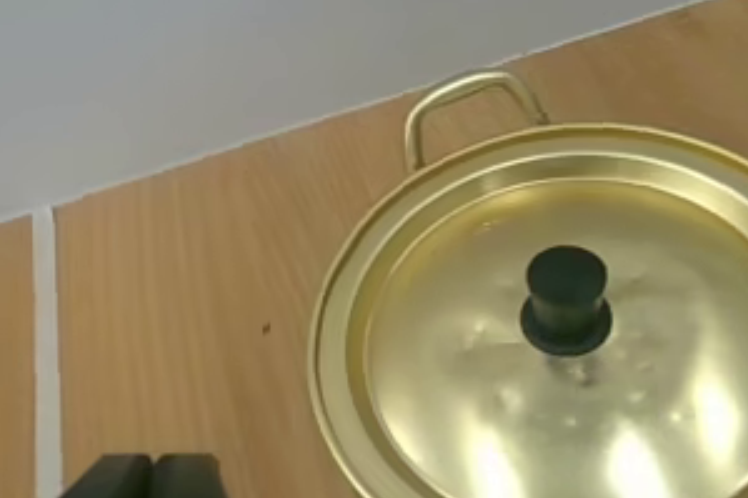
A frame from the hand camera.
Accounting for perspective, the smaller of the pot at 601,359 and the round black knob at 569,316 is the round black knob.
the way the pot at 601,359 has to move sideways to be horizontally centred in the shot: left.
to get centred horizontally in the frame, the round black knob needs to go left.
